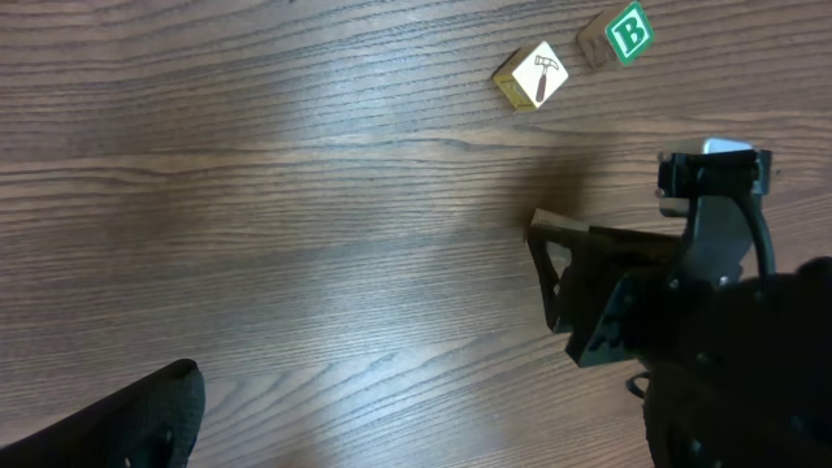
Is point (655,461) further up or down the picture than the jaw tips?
down
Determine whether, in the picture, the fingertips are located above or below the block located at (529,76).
below
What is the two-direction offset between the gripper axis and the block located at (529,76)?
right 2.8 in and up 1.8 in
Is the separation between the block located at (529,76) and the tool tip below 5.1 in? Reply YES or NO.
NO
